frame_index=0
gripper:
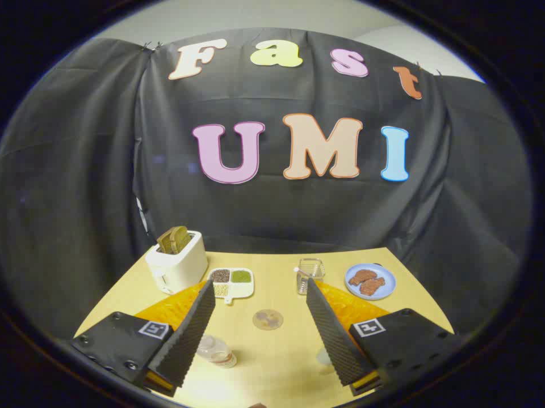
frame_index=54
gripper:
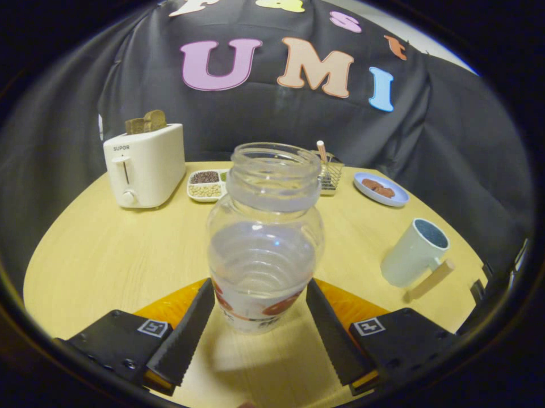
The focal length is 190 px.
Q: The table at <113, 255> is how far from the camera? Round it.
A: I'd estimate 0.20 meters.
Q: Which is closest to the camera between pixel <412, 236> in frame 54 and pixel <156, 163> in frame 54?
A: Pixel <412, 236> in frame 54, I think.
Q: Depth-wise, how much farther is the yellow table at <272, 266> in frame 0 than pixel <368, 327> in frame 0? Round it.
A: Roughly 0.59 meters farther from the camera.
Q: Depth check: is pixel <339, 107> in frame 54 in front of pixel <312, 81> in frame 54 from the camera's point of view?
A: No
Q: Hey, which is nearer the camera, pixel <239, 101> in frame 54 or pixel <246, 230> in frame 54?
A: Pixel <246, 230> in frame 54, it seems.
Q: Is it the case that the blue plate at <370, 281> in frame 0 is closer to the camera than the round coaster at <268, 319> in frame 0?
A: No
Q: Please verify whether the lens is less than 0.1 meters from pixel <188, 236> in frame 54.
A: No
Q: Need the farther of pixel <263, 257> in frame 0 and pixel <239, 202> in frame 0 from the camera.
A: Pixel <239, 202> in frame 0, it's more distant.
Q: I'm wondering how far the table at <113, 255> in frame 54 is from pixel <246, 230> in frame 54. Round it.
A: Roughly 0.27 meters in a straight line.
